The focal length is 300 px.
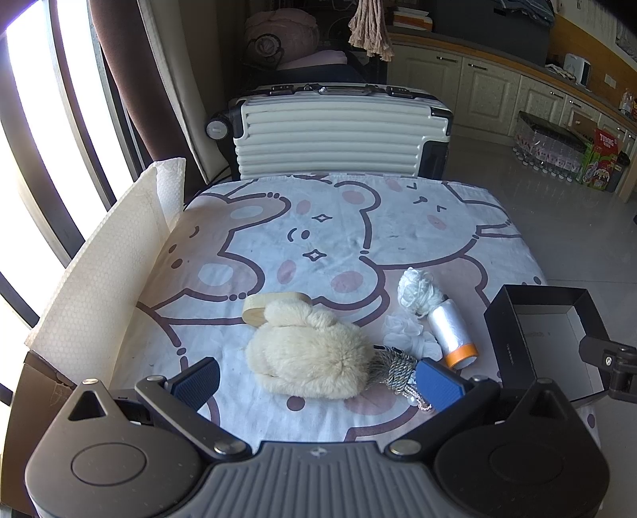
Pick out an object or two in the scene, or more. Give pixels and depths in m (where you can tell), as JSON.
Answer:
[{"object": "white mesh puff", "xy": [405, 333]}, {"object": "white honeycomb sheet", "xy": [103, 270], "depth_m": 0.346}, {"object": "white ribbed suitcase", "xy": [339, 135], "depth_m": 0.565}, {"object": "cream fluffy plush", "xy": [306, 354], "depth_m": 0.288}, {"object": "white yarn ball", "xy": [418, 291], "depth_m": 0.368}, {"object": "grey coiled rope", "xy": [395, 369]}]

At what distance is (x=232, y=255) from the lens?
48.9 centimetres

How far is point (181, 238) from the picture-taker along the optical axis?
1.765ft

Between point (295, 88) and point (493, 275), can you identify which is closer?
point (493, 275)

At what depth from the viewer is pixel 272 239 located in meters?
0.508

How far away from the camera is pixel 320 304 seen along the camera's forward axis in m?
0.413

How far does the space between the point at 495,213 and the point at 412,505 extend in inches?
26.28

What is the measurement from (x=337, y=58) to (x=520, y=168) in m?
1.049

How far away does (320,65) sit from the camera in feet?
2.031

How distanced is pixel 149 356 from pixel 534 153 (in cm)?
164.6

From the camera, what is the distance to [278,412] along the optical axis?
320mm

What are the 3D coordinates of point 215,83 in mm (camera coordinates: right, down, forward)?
(-265, -539, 604)

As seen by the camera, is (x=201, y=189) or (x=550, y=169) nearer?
(x=201, y=189)

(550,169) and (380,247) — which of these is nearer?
(380,247)

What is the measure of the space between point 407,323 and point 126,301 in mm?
424

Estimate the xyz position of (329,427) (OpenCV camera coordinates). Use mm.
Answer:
(13, 153, 307)

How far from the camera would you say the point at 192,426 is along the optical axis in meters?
0.067

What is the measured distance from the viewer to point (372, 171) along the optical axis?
63.0cm
